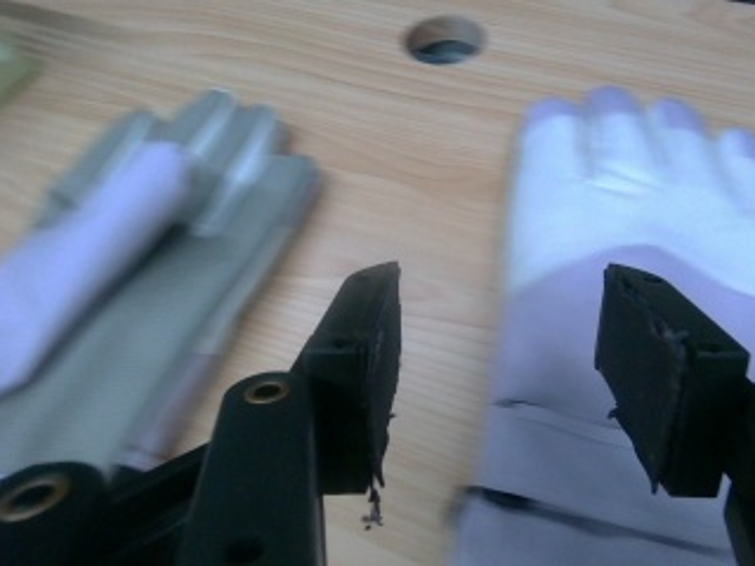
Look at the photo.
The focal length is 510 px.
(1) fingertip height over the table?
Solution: 8.5 cm.
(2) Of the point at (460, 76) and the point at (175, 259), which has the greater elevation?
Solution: The point at (175, 259).
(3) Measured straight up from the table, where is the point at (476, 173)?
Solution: 0.0 cm.
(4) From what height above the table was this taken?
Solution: 18.5 cm.
